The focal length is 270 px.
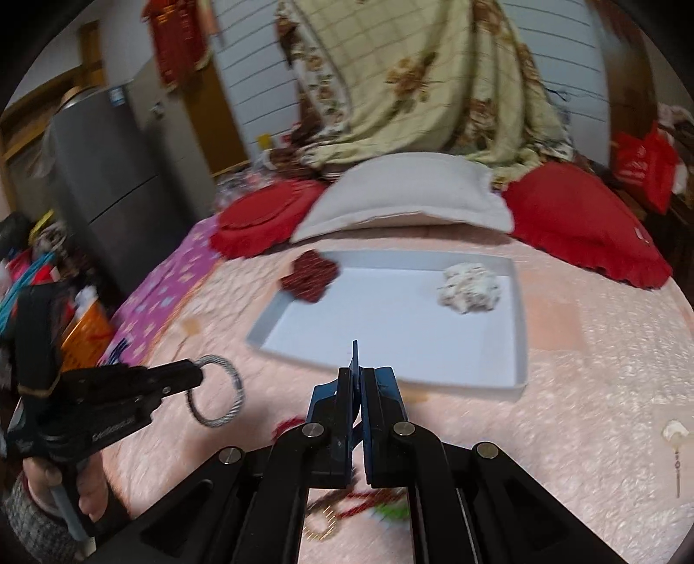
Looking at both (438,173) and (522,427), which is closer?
(522,427)

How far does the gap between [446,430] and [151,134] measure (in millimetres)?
2124

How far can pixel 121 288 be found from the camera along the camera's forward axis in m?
1.03

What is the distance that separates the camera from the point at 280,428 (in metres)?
0.26

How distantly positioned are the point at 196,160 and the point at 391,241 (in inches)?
60.84

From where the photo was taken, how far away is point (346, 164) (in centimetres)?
82.2

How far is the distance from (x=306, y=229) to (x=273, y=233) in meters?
0.08

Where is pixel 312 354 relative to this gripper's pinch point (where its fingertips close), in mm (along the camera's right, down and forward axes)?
(-48, 22, 204)

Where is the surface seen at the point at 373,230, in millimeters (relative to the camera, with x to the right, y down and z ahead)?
(49, -158, 525)

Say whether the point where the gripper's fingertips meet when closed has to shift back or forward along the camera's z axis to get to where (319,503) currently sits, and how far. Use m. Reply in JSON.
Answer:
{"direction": "forward", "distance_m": 0.067}

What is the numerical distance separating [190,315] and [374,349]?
1.292 ft

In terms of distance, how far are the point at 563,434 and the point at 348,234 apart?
0.50m

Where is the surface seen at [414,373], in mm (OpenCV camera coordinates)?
(71, 70, 278)

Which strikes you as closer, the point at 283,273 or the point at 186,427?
the point at 186,427

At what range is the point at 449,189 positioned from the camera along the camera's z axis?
39.9 centimetres

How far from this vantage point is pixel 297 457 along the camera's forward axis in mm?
63

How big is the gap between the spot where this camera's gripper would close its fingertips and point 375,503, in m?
0.14

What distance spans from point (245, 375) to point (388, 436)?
0.30 meters

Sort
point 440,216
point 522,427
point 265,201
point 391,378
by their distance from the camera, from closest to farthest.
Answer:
point 391,378, point 522,427, point 440,216, point 265,201

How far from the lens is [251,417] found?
11.09 inches

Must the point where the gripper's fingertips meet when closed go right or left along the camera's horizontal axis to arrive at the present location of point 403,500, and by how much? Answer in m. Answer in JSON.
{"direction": "right", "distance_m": 0.046}

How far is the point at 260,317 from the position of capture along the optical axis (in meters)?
0.36

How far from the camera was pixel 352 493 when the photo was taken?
0.650ft

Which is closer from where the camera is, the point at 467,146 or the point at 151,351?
the point at 151,351

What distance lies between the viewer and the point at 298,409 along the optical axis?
27.9 cm

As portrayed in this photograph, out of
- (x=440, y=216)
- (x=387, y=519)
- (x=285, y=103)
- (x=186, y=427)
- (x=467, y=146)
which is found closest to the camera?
(x=387, y=519)

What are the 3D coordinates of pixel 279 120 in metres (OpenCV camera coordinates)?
(-0.333, -0.901, 1.025)
